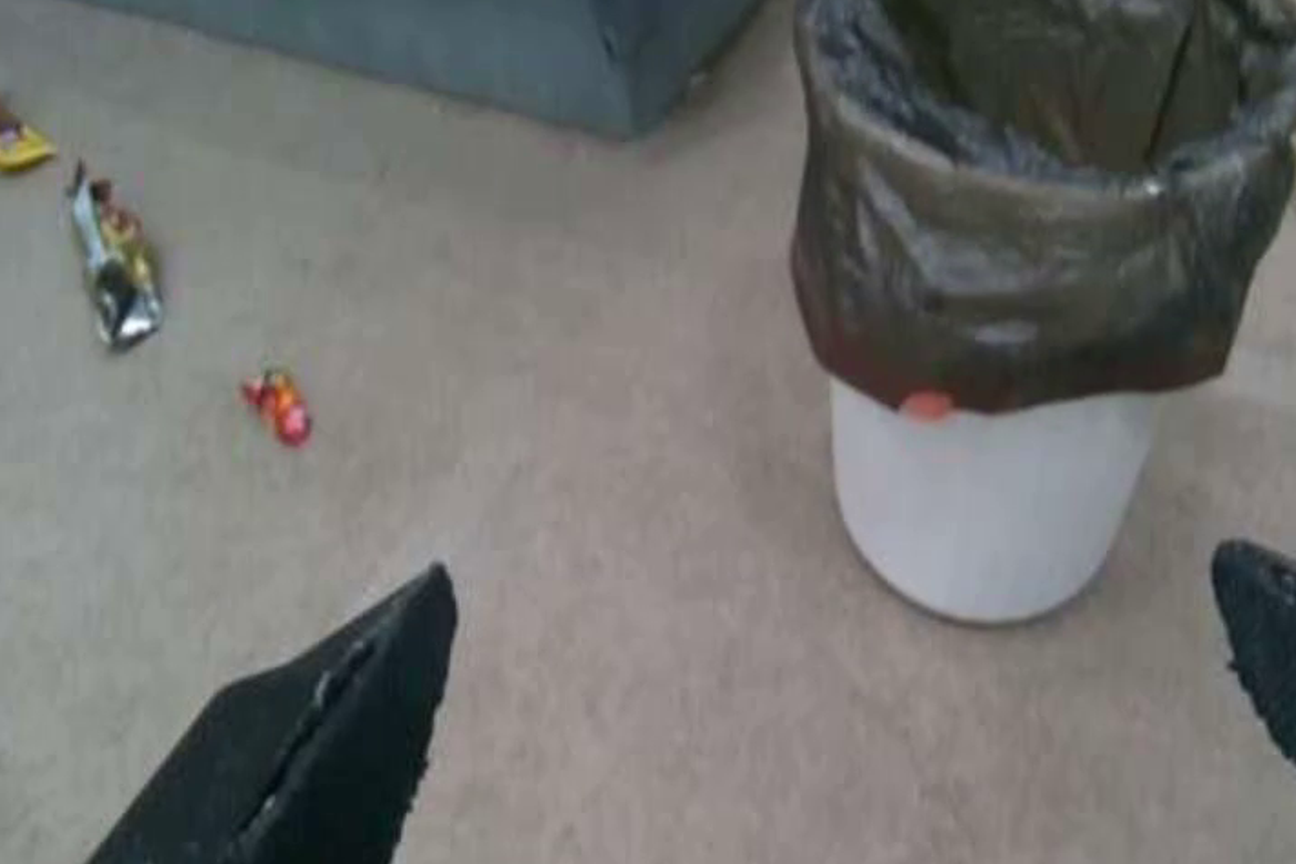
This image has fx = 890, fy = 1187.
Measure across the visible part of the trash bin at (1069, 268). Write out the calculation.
True size: about 22.0 cm
Opposite edges: (801, 204), (1240, 309)
Apparent size = sqrt((1240 - 801)^2 + (309 - 204)^2) = 451 px
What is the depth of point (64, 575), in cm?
62.4
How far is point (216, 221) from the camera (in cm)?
87.1
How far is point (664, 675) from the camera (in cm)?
55.7
